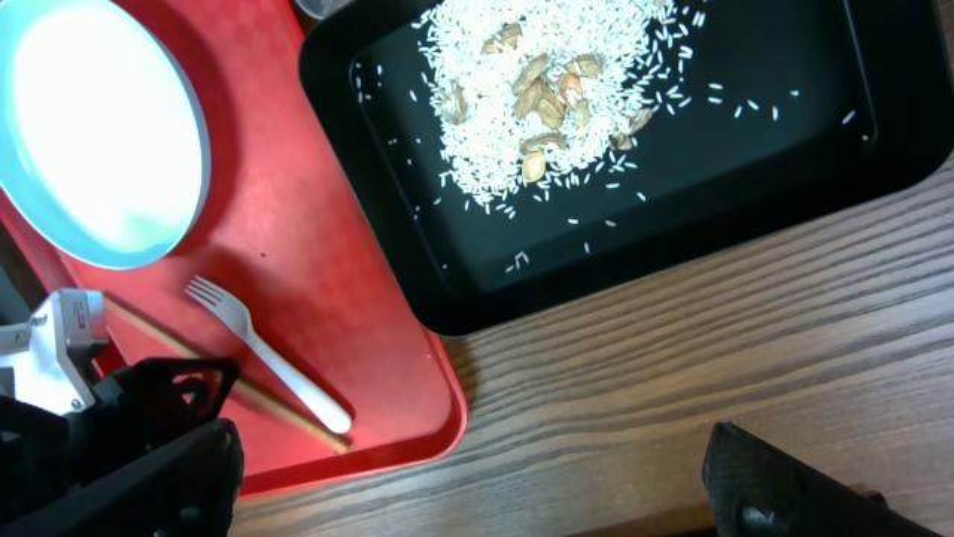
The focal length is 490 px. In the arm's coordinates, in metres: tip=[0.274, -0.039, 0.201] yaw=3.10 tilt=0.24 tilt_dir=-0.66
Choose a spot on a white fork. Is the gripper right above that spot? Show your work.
White fork: at (210, 296)
Going straight down, the gripper lands at: (542, 227)
Error right in the image ≈ -0.245 m
Error up in the image ≈ -0.064 m
Image right, in the arm's axes = (cos(yaw), sin(yaw)) = (cos(3.10), sin(3.10)) = (-0.999, 0.042)
Image up, in the arm's axes = (-sin(yaw), cos(yaw)) = (-0.042, -0.999)
Move = error right · image right + error up · image up = -0.245 · (-0.999, 0.042) + (-0.064) · (-0.042, -0.999) = (0.247, 0.054) m
Goal = tip + move = (0.274, -0.039) + (0.247, 0.054) = (0.521, 0.015) m
Distance to move = √(0.247² + 0.054²) = 0.253 m
Lined up (within 0.02 m)? 0.253 ≥ 0.02, so no
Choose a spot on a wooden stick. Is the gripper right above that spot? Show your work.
Wooden stick: at (289, 415)
Going straight down, the gripper lands at: (542, 227)
Error right in the image ≈ -0.192 m
Error up in the image ≈ -0.161 m
Image right, in the arm's axes = (cos(yaw), sin(yaw)) = (cos(3.10), sin(3.10)) = (-0.999, 0.042)
Image up, in the arm's axes = (-sin(yaw), cos(yaw)) = (-0.042, -0.999)
Move = error right · image right + error up · image up = -0.192 · (-0.999, 0.042) + (-0.161) · (-0.042, -0.999) = (0.199, 0.153) m
Goal = tip + move = (0.274, -0.039) + (0.199, 0.153) = (0.473, 0.114) m
Distance to move = √(0.199² + 0.153²) = 0.251 m
Lined up (within 0.02 m)? 0.251 ≥ 0.02, so no
